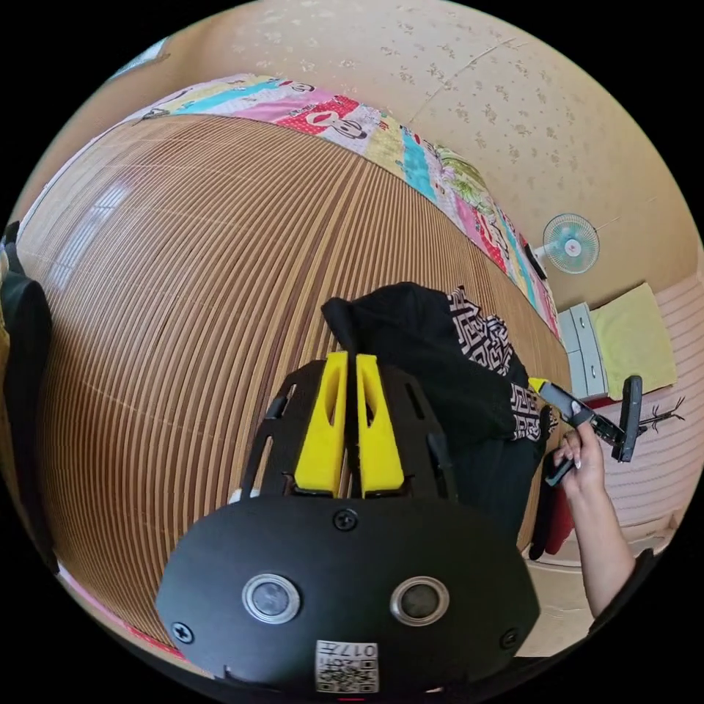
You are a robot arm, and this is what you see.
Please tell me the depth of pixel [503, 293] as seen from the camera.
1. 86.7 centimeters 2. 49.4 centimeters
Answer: 2. 49.4 centimeters
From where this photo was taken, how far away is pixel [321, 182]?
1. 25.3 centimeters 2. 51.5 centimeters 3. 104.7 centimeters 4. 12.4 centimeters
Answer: 1. 25.3 centimeters
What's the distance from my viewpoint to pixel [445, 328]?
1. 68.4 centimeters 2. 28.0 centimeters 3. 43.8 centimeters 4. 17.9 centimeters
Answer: 2. 28.0 centimeters
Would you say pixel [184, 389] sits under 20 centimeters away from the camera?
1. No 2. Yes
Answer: 2. Yes
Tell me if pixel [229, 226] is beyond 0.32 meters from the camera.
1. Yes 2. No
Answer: 2. No
